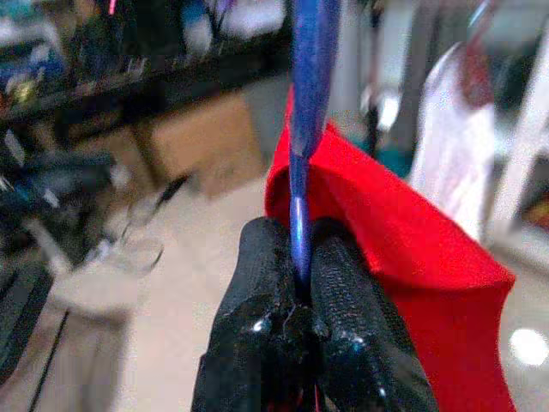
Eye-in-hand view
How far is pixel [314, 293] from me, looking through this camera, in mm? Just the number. 68
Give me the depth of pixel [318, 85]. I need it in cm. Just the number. 6.5
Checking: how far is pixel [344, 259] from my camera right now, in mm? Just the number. 72
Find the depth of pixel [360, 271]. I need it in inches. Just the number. 2.7
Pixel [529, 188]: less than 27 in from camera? no
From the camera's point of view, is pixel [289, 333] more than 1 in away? yes
